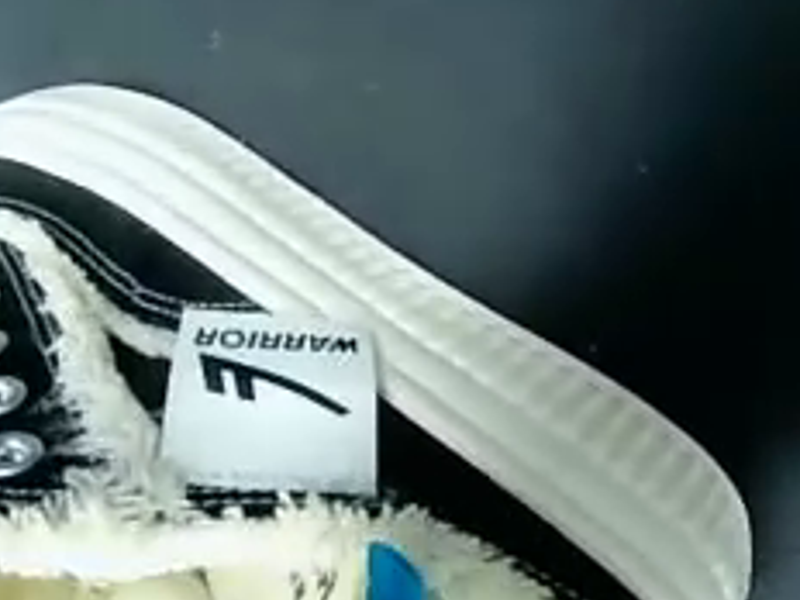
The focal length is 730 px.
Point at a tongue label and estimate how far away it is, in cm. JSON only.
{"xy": [274, 394], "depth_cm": 11.7}
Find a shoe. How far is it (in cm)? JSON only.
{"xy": [74, 215], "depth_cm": 15.3}
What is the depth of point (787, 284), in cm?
10.5
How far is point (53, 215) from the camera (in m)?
0.15
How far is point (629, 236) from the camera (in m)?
0.12
